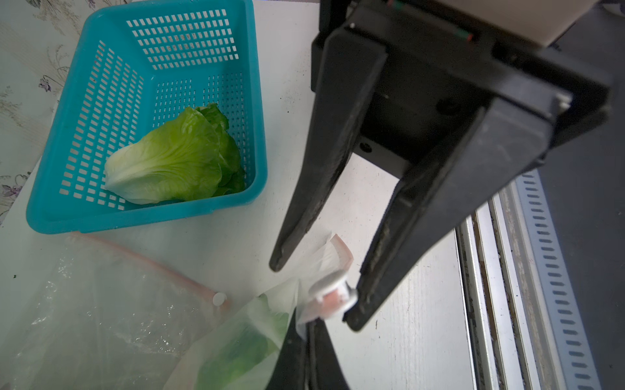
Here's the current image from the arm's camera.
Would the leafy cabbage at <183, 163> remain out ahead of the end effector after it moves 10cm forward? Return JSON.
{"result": true}

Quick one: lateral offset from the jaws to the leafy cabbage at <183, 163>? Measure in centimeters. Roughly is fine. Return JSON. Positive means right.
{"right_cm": -16}

